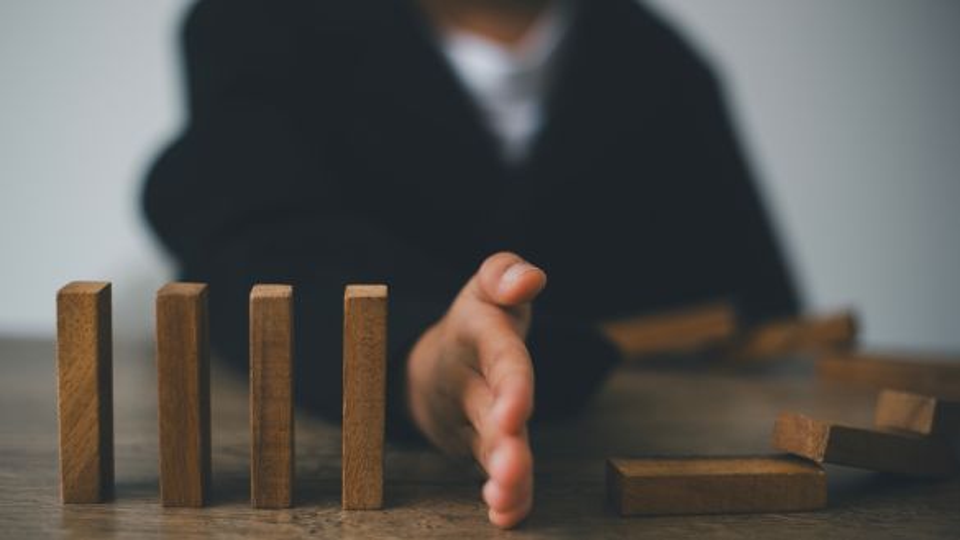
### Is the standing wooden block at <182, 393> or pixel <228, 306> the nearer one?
standing wooden block at <182, 393>

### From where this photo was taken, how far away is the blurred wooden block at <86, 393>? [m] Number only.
0.450

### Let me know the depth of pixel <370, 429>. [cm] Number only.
45.1

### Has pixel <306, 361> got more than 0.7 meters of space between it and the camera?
nope

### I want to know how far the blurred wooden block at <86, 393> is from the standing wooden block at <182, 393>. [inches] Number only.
1.3

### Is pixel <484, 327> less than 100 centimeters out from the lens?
yep

